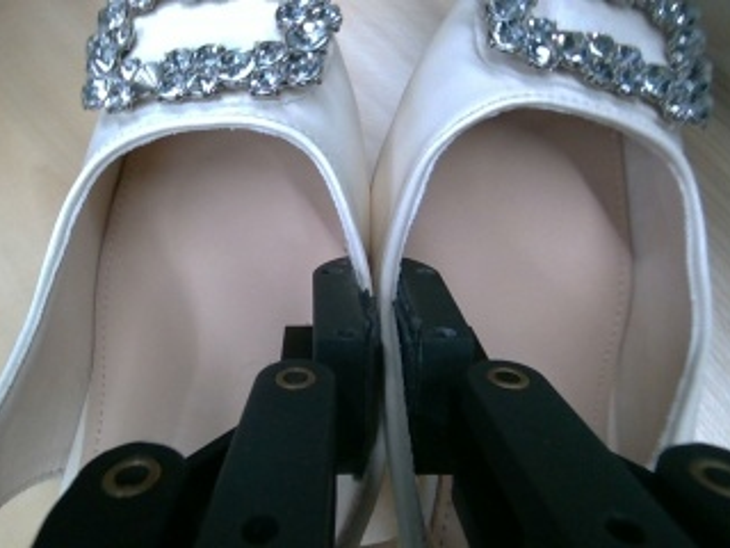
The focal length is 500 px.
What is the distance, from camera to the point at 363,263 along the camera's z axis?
4.14 inches

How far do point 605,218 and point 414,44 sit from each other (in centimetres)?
9.0

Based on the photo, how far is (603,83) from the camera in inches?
3.80

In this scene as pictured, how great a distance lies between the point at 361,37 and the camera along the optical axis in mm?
184

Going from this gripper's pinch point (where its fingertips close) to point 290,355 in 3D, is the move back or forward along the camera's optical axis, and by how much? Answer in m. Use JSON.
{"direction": "back", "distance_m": 0.028}

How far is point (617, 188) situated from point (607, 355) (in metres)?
0.054

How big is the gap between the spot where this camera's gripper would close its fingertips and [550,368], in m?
0.084

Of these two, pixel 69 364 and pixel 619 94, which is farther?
pixel 69 364

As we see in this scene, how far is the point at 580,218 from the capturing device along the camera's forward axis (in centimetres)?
16.9

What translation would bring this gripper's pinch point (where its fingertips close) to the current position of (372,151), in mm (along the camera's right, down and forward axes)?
(1, -50, 67)

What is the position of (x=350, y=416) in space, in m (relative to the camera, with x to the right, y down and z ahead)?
(-0.003, 0.023, 0.080)

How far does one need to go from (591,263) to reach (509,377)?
109 millimetres

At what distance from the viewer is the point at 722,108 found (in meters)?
0.167

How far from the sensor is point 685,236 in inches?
4.93

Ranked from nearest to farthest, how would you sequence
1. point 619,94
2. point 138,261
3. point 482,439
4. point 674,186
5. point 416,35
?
point 482,439, point 619,94, point 674,186, point 138,261, point 416,35

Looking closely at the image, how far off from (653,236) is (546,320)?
0.041 m

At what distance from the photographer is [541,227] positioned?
0.556 feet

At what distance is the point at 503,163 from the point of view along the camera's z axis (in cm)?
17.1

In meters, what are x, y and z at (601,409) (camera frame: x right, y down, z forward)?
(0.076, 0.044, 0.164)

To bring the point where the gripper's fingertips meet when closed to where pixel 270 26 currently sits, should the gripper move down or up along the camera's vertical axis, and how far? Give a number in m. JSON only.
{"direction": "up", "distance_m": 0.057}

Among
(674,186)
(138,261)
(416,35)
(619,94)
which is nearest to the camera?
(619,94)

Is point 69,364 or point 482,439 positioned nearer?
point 482,439

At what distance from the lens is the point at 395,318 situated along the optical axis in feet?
0.313

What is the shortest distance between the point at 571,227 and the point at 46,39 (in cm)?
22.4

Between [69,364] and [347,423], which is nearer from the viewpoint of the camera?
[347,423]

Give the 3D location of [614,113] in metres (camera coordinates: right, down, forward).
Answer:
(0.048, -0.031, 0.099)

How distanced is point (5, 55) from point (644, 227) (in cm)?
25.8
